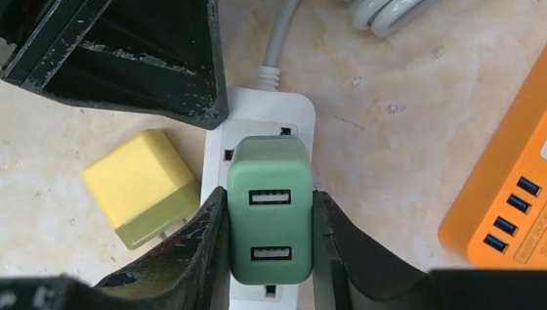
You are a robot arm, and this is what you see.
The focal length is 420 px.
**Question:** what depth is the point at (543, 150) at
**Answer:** 193 mm

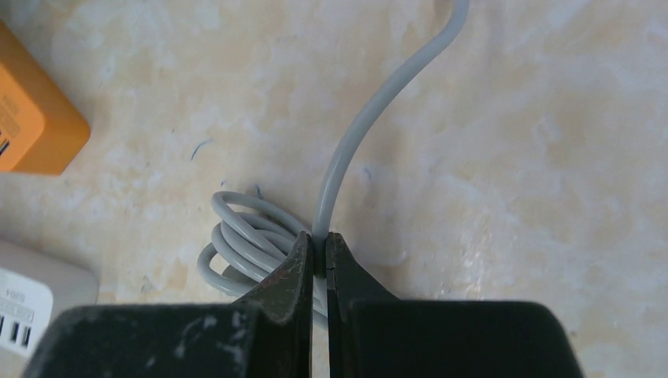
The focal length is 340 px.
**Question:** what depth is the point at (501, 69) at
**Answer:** 179 mm

